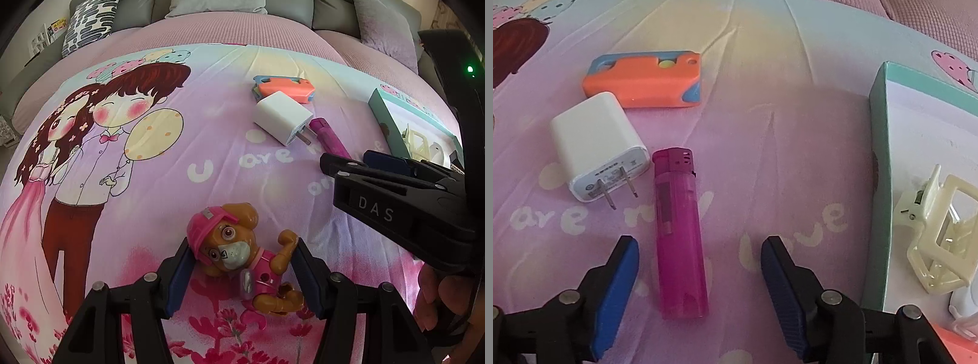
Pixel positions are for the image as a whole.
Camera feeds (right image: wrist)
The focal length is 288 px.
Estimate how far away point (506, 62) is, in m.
0.202
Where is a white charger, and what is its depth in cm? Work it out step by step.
Pixel: (598, 141)
Edges: (565, 174), (637, 133)
Size in pixels = √((637 − 565)² + (174 − 133)²) = 83 px
Physical size ≈ 3.9 cm
Distance = focal length × physical size / size in pixels = 288 × 3.9 / 83 = 13.5 cm
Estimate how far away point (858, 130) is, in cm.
14.8
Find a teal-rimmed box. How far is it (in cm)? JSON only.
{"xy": [879, 164], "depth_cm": 12.1}
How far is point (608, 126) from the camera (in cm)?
13.3
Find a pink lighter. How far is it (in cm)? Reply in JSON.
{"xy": [680, 234], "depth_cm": 11.9}
